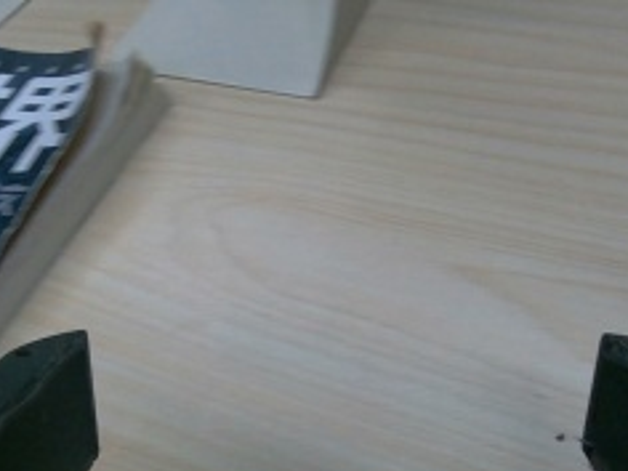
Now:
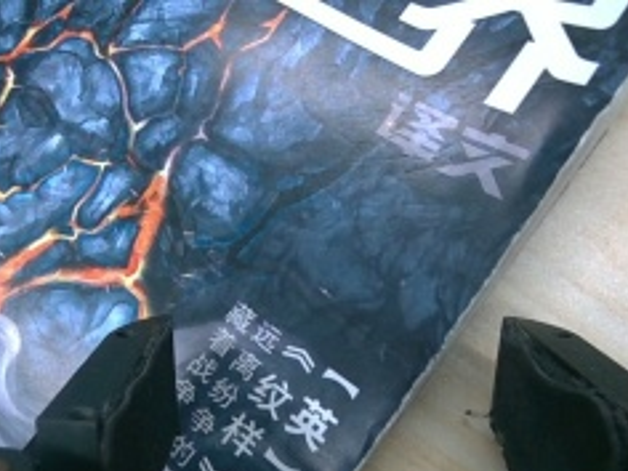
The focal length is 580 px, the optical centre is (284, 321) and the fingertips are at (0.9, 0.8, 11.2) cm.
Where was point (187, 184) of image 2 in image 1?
out of view
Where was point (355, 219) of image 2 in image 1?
out of view
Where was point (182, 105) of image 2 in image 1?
out of view
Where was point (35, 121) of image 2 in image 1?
out of view
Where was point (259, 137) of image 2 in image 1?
out of view
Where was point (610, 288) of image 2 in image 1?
[113, 264]
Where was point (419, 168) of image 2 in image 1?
out of view
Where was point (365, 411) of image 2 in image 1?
out of view
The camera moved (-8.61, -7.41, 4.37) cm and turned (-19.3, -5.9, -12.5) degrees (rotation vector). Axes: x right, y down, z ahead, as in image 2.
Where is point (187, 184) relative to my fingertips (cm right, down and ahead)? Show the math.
In image 1: out of view, so can't triangulate
Depth: about 11.9 cm
Right of the camera = (x - centre x) * depth / focal length = (187 - 284) * 11.9 / 580 = -2.0 cm
Down from the camera = (y - centre y) * depth / focal length = (184 - 321) * 11.9 / 580 = -2.8 cm
Offset = (right, down, depth) - fingertips = (-2.0, -2.8, 11.9) - (0.9, 0.8, 11.2) = (-2.9, -3.6, 0.7) cm
Is that point where the fingertips would close? no
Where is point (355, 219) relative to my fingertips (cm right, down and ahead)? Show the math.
In image 1: out of view, so can't triangulate
Depth: about 11.1 cm
Right of the camera = (x - centre x) * depth / focal length = (355 - 284) * 11.1 / 580 = 1.4 cm
Down from the camera = (y - centre y) * depth / focal length = (219 - 321) * 11.1 / 580 = -2.0 cm
Offset = (right, down, depth) - fingertips = (1.4, -2.0, 11.1) - (0.9, 0.8, 11.2) = (0.5, -2.8, -0.1) cm
Is that point where the fingertips would close? no
